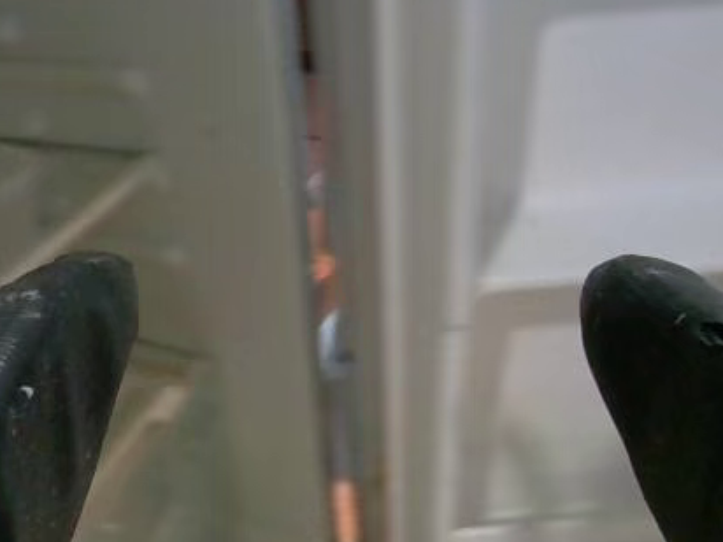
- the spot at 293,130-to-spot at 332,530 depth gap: 25.8 cm.
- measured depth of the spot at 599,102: 39.9 cm.
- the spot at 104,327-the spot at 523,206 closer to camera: The spot at 104,327.
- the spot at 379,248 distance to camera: 42.8 cm.
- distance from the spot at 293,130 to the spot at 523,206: 14.4 cm.
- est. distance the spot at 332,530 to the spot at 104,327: 63.2 cm.
